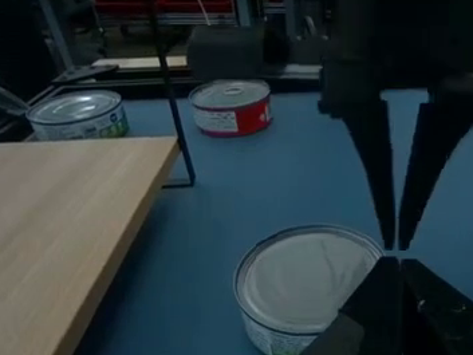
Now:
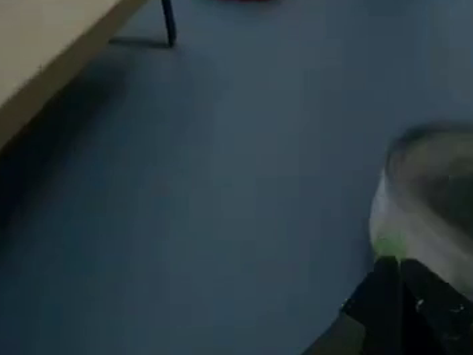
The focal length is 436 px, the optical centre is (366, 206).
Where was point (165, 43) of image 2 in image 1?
[188, 183]
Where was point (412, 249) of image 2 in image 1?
hidden
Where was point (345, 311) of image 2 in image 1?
on the gripper
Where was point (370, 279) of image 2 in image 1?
on the gripper
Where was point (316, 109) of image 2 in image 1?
[301, 218]
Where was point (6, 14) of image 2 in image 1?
[93, 194]
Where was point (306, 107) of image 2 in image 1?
[293, 218]
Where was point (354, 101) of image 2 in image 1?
[328, 207]
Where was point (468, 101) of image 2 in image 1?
hidden
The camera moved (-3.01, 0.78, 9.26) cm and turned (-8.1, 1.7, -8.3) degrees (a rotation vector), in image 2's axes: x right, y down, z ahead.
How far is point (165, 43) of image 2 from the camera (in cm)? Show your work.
In image 1: (188, 183)
Lens distortion: small
Corrected for the turn = (188, 183) rotated by (8.1, -1.7, 8.3) degrees = (179, 92)
Parallax in y = 92 - 43 = 49 px
Pixels from centre = 92 - 206 = -114 px
Depth = (focal length × move down - pixels from centre × move ahead) / parallax = (436 × 0.78 - (-114) × 9.26) / 49 = (340.08 - (-1055.64)) / 49 = 1395.72 / 49 = 28.5 cm
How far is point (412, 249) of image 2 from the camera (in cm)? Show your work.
In image 1: hidden, so can't triangulate
Depth by eye ≈ 13.7 cm
